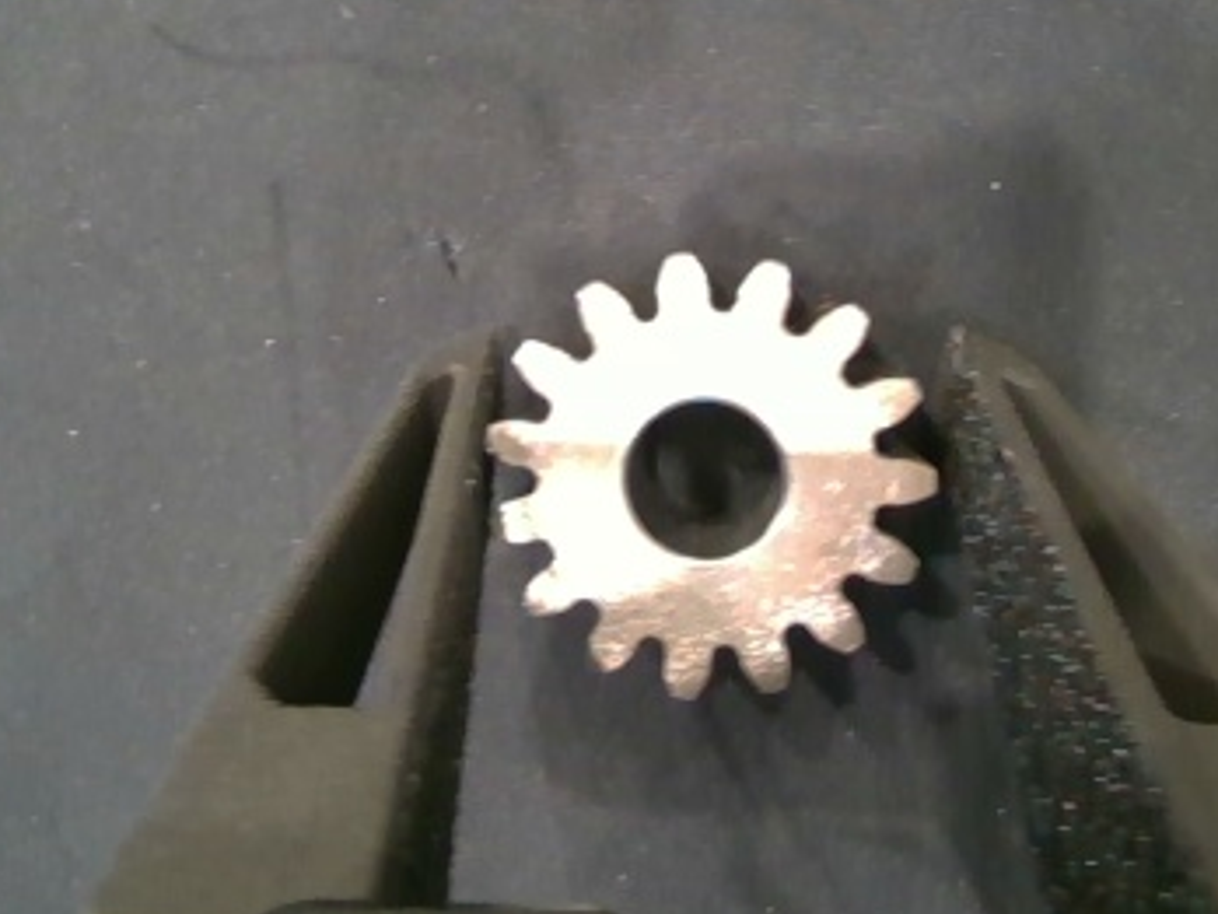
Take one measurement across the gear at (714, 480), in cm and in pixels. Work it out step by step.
Actual size ≈ 4.4 cm
Edge pixels: (669, 259), (758, 688)
Size in pixels = sqrt((758 - 669)^2 + (688 - 259)^2) = 438 px
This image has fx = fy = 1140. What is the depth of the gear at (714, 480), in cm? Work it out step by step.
Distance from the camera = focal length * actual size / size in pixels = 1140 * 4.4 / 438 = 11.5 cm
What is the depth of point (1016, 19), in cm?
12.2
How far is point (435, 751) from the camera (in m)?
0.078
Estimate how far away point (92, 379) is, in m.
0.136
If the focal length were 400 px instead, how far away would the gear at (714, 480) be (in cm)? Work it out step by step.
Distance from the camera = focal length * actual size / size in pixels = 400 * 4.4 / 438 = 4.0 cm
